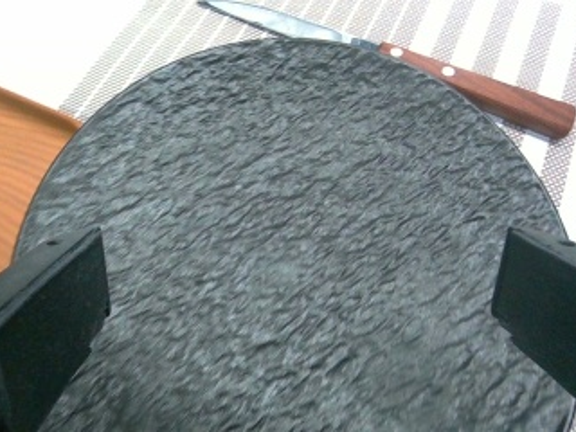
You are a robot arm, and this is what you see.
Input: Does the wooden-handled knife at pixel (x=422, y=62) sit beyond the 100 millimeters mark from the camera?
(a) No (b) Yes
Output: (b) Yes
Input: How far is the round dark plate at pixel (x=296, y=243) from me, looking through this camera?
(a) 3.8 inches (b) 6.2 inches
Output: (b) 6.2 inches
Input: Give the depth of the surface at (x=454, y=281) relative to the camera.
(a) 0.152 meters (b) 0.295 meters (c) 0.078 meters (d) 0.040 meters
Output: (a) 0.152 meters
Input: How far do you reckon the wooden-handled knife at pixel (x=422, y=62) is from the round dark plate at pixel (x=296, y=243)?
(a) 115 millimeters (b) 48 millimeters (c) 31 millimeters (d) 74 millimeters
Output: (a) 115 millimeters
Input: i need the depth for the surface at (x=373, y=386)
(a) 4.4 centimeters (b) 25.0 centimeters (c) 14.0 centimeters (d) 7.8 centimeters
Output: (c) 14.0 centimeters
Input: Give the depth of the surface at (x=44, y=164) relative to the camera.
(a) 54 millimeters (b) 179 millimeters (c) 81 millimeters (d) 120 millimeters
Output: (b) 179 millimeters
